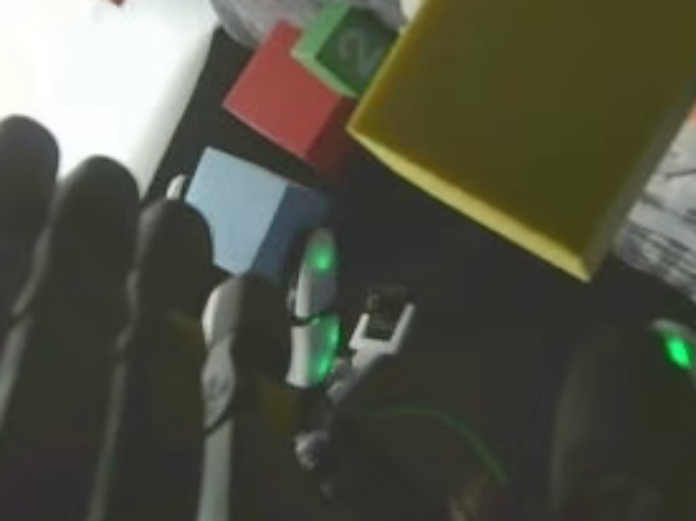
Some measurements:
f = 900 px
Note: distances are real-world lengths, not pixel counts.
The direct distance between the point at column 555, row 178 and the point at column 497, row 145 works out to one centimetre.
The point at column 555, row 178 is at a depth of fifteen centimetres.
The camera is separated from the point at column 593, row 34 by fifteen centimetres.
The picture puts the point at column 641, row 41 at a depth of fifteen centimetres.
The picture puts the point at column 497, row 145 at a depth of fifteen centimetres.
